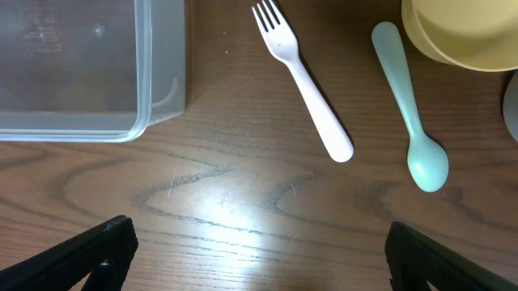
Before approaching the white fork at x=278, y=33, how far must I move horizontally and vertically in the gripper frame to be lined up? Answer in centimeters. right by 1.8 cm; up by 6.4 cm
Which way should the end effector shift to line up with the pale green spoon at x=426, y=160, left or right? right
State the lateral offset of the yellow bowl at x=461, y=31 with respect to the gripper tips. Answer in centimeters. right by 17.2 cm
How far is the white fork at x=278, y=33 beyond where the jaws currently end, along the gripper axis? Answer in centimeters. 18.1 cm
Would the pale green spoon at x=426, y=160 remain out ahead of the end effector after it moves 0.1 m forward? yes
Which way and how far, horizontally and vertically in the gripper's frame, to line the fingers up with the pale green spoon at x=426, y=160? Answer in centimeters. right by 15.2 cm; down by 3.9 cm
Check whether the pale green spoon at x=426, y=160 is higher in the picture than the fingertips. yes
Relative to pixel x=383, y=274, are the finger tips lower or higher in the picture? higher
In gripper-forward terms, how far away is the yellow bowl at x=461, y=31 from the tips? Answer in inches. 6.7 in
